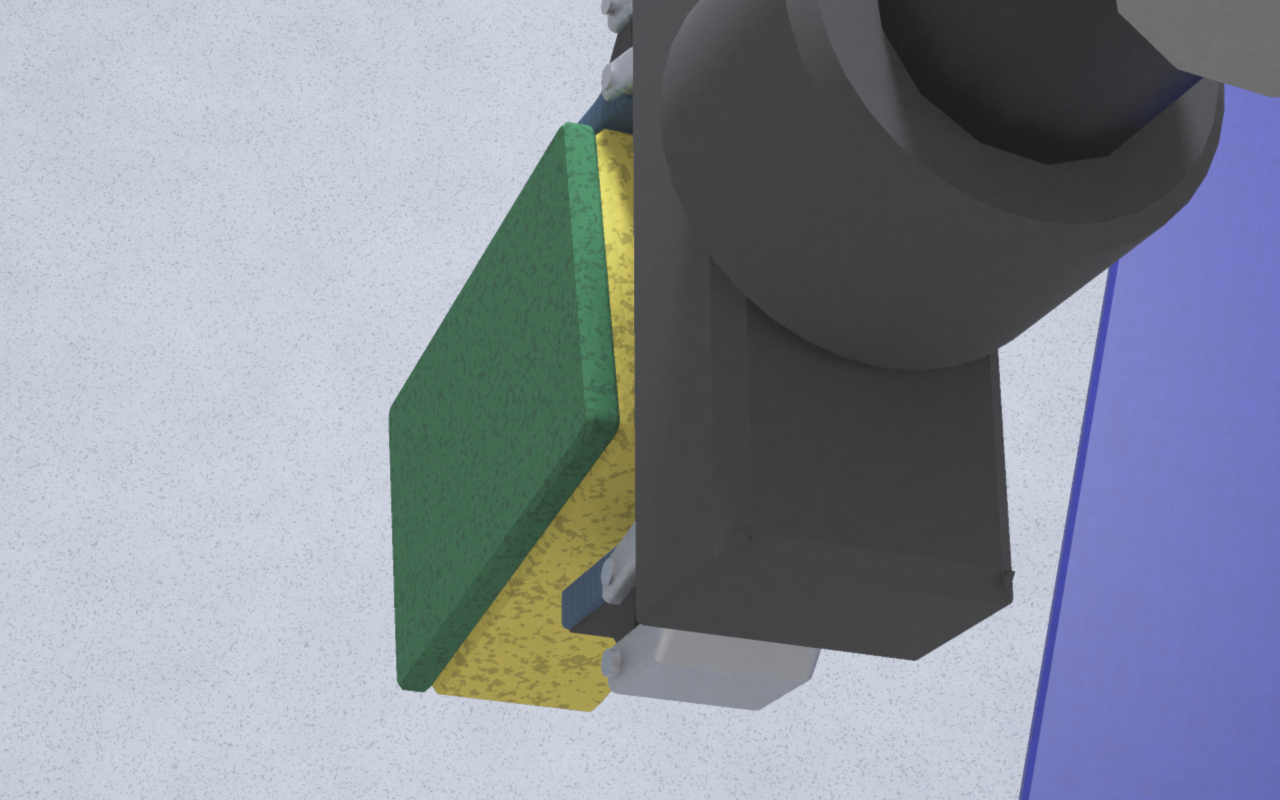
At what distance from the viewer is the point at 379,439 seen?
171.8cm

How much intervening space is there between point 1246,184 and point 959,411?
19.27 inches

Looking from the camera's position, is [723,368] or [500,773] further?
[500,773]

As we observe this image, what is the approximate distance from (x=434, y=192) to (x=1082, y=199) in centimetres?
146.8

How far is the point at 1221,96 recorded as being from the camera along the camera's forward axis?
15.25 inches

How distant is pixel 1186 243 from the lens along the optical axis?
857 millimetres

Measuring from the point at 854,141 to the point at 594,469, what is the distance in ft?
0.385

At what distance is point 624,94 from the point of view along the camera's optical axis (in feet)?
1.572

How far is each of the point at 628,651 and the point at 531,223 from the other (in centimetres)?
9.1

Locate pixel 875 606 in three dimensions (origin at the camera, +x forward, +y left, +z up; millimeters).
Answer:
(402, -34, -30)

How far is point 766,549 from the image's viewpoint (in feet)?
1.267

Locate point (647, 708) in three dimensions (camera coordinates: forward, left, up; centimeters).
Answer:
(161.7, -0.4, -17.9)

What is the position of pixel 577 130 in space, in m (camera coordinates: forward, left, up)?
(0.482, 0.011, 0.047)

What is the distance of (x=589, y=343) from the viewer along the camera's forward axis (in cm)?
45.8

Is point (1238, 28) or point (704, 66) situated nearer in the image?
point (1238, 28)

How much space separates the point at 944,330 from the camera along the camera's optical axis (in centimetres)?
38.9

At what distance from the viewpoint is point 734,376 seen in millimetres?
395

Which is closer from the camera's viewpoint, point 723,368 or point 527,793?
point 723,368

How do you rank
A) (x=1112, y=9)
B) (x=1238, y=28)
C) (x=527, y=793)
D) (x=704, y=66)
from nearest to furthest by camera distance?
(x=1238, y=28), (x=1112, y=9), (x=704, y=66), (x=527, y=793)

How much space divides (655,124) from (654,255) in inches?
0.88

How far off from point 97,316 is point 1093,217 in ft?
4.790

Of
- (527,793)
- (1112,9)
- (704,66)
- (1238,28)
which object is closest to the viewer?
(1238,28)

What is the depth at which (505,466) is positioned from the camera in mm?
484
